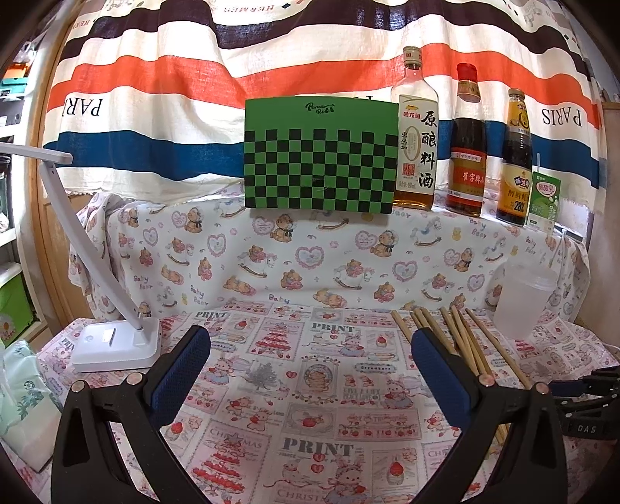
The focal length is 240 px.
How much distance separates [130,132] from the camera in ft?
0.810

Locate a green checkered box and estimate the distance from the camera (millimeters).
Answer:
[322,154], 241 millimeters

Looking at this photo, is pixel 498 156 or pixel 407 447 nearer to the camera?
pixel 407 447

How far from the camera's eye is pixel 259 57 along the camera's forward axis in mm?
249

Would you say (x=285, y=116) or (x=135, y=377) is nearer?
(x=135, y=377)

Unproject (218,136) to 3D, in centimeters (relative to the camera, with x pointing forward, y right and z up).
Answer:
(29.5, -13.1, 17.7)

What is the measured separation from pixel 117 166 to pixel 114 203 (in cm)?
7.0

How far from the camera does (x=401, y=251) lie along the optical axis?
0.979 feet

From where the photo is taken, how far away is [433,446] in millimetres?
127

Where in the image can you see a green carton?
(544, 201)

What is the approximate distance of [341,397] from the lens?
7.44 inches

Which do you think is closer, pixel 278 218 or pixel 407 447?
pixel 407 447

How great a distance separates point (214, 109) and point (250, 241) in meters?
0.204

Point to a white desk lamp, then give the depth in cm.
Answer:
(115,344), 19.7 cm

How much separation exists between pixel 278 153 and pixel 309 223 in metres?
0.094

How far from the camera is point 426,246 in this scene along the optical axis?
0.964 ft

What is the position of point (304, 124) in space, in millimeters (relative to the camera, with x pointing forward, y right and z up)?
(228, -5, 145)

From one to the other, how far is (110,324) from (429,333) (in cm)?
34.1

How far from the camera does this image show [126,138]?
248 mm

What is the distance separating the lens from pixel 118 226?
31.0 centimetres

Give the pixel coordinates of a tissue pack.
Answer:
(24, 391)
